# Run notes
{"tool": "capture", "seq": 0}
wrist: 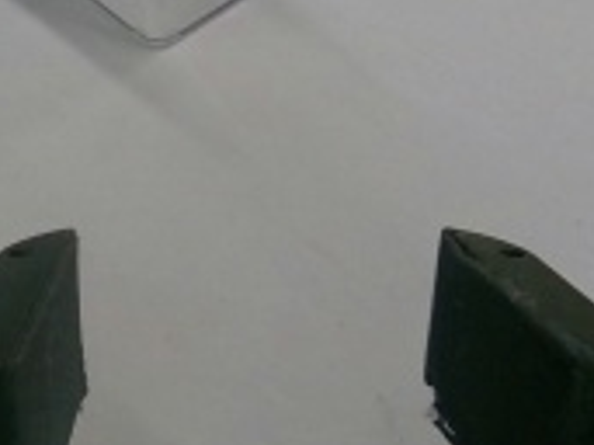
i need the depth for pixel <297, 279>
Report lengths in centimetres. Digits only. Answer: 21.2
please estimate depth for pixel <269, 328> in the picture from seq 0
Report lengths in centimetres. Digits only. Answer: 20.2
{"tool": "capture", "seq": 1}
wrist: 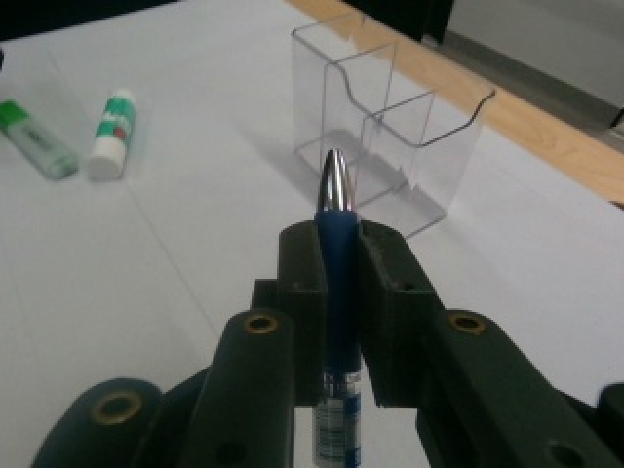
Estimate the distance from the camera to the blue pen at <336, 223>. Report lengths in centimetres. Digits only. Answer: 10.3
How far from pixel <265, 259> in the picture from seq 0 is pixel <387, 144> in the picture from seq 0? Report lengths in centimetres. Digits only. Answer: 5.9
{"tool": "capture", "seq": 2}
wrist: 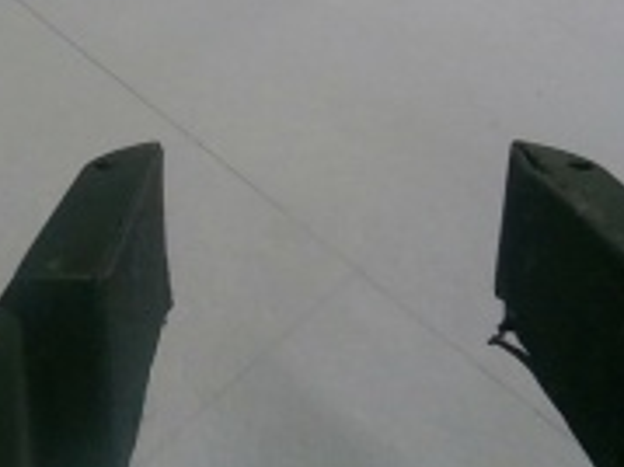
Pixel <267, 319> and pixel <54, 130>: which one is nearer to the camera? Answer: pixel <267, 319>
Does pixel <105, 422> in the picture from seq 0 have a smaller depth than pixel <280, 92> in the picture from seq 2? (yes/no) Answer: Yes.
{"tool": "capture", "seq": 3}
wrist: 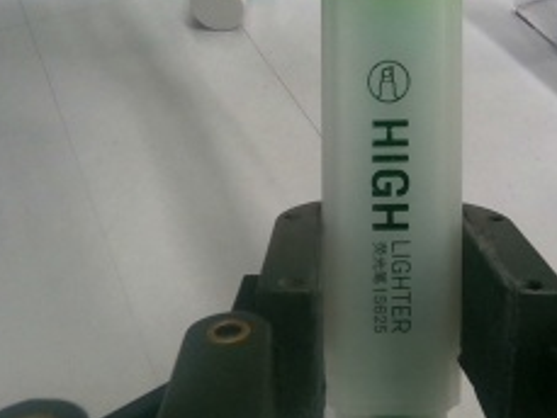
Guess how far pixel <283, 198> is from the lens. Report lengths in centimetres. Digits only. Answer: 20.2
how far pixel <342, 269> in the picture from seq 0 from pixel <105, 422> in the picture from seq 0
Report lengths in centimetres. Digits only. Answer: 7.8
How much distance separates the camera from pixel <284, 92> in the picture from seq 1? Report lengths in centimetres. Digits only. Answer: 41.6
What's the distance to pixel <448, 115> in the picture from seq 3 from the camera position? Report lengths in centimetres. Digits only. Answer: 7.6
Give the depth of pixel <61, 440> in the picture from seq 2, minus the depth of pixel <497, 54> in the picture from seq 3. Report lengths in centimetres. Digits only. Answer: -17.2
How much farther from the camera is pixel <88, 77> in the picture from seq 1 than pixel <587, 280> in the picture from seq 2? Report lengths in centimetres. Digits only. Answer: 34.6
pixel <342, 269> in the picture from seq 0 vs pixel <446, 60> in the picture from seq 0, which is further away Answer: pixel <446, 60> in the picture from seq 0
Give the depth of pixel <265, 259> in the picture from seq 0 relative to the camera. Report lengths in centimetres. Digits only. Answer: 21.4
